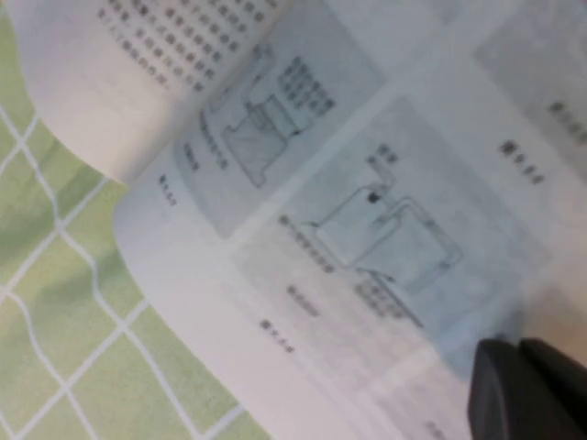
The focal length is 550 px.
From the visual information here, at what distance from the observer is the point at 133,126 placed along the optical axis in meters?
0.169

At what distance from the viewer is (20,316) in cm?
21.7

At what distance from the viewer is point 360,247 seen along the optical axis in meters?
0.133

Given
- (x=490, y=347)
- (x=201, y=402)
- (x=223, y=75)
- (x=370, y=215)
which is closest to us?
(x=490, y=347)

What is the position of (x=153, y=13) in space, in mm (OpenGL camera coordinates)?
(-39, 63, -161)

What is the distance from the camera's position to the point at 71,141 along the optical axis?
179mm

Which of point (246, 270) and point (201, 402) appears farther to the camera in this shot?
point (201, 402)

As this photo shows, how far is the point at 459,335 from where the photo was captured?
0.129 m

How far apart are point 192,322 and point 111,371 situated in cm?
6.0

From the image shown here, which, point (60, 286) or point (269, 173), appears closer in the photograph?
point (269, 173)

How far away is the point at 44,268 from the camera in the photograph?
0.212 m

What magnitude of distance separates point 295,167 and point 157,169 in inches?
1.79

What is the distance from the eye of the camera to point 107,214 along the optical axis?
198mm

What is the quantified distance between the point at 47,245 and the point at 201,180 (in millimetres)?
94

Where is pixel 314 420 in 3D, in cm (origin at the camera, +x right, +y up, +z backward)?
(0.6, -5.0, -14.8)

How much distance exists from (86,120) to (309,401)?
10.9cm

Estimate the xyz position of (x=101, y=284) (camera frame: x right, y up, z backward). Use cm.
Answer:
(-6.7, -1.8, -19.7)

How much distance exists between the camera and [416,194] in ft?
0.419

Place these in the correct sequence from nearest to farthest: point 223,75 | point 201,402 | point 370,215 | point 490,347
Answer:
point 490,347, point 370,215, point 223,75, point 201,402

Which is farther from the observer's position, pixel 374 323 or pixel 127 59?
pixel 127 59

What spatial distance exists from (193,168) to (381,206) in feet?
0.174

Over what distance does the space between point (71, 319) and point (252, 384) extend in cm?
8.6

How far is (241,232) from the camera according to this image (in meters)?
0.143
